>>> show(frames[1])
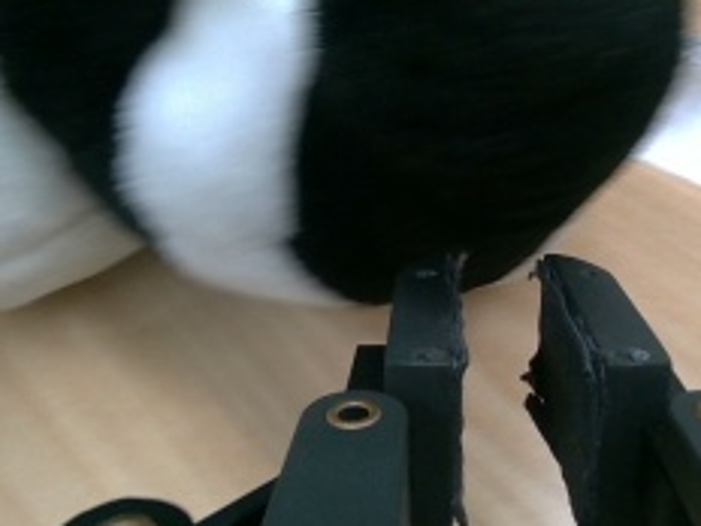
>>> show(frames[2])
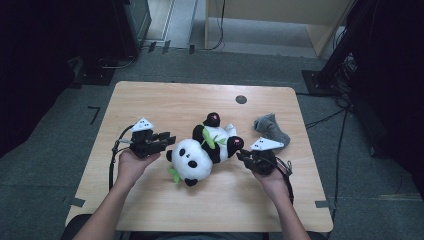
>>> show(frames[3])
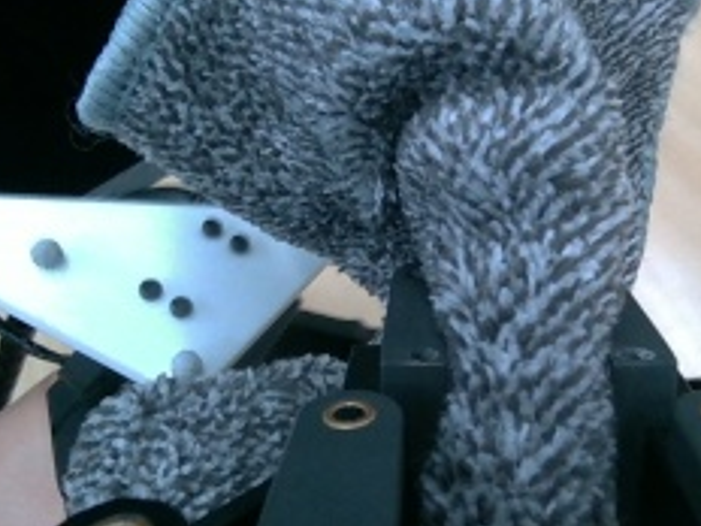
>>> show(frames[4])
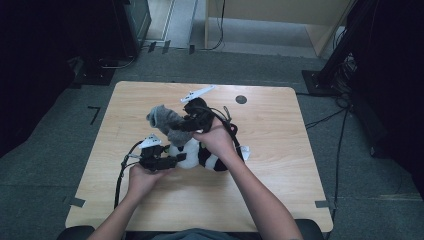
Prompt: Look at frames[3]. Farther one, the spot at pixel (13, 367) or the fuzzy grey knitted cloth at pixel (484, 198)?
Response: spot at pixel (13, 367)

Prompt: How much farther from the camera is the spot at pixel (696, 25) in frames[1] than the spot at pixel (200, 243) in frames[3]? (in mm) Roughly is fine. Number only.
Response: 61

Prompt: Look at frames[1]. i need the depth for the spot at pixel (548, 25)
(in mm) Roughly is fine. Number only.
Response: 104

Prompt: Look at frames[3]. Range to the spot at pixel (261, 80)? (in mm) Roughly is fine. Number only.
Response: 91

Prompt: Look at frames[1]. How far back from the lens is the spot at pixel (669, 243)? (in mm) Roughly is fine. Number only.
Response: 177

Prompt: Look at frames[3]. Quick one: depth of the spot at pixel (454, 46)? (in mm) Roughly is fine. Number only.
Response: 80

